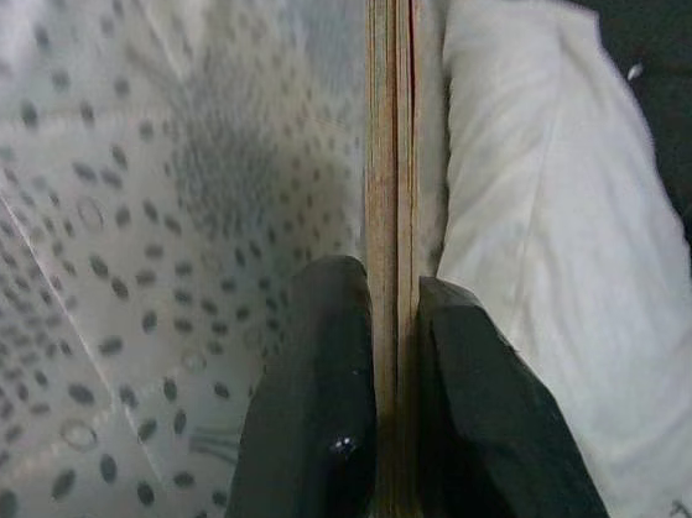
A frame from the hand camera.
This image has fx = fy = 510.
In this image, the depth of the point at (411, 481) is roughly 8 cm.
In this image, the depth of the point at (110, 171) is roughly 17 cm.
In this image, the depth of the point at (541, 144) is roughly 41 cm.
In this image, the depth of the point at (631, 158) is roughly 41 cm.
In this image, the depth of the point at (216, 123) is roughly 22 cm.
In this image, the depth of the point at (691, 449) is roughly 33 cm.
